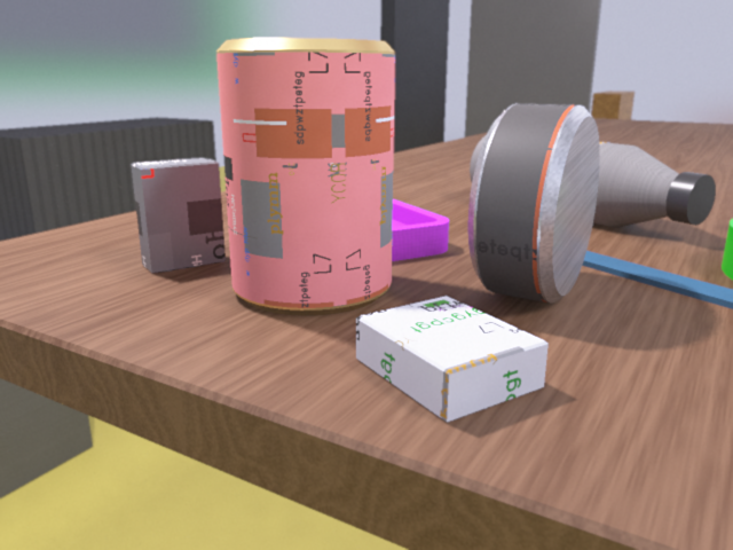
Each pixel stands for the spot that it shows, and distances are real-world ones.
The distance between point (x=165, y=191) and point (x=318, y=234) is 4.1 inches.
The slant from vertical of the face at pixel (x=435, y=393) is 0°.
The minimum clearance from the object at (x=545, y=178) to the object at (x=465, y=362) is 1.1 inches.
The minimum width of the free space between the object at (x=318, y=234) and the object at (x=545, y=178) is 1.4 inches.
